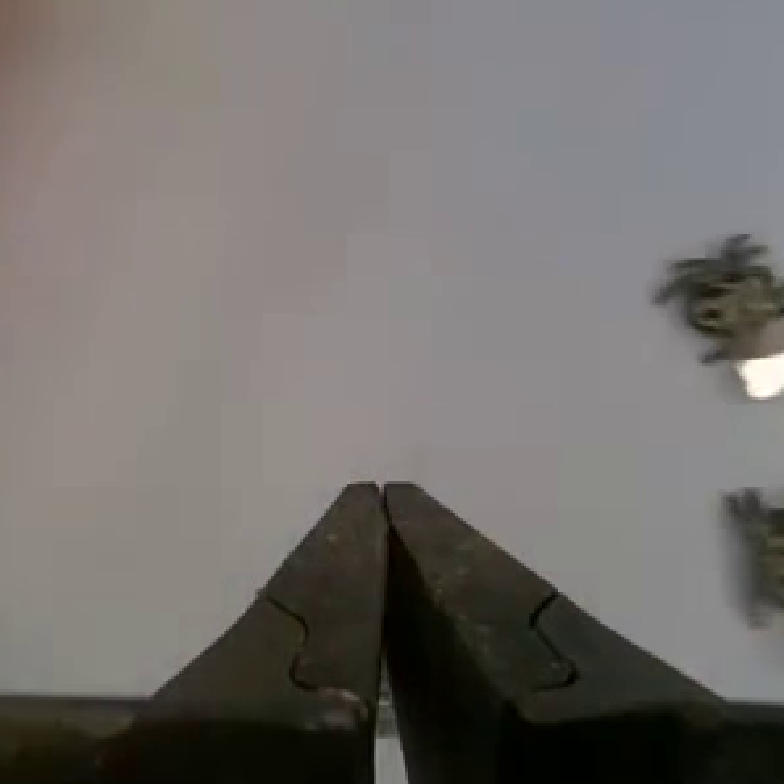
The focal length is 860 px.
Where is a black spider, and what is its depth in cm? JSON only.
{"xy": [727, 288], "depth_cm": 19.9}
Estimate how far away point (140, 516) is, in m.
0.196
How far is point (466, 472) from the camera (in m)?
0.195
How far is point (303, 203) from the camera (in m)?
0.209
